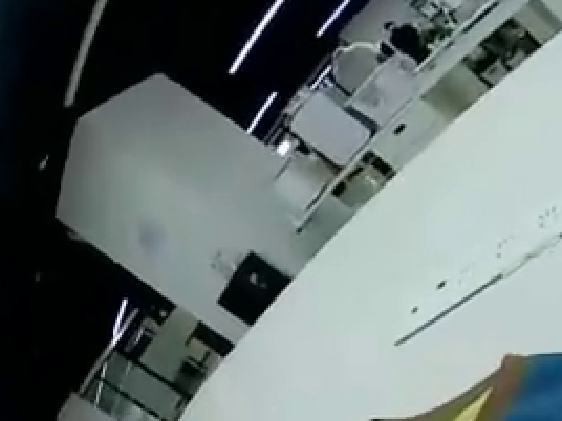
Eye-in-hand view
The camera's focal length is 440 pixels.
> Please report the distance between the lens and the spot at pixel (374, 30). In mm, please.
Roughly 6105mm.
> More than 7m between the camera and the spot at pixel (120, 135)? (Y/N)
N.
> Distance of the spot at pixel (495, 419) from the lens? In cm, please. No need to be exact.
Roughly 18cm.
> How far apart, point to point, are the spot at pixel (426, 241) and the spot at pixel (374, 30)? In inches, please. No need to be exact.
Roughly 250in.
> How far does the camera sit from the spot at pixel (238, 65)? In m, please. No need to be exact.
Roughly 4.95m.
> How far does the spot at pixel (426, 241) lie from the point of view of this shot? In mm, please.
Roughly 483mm.
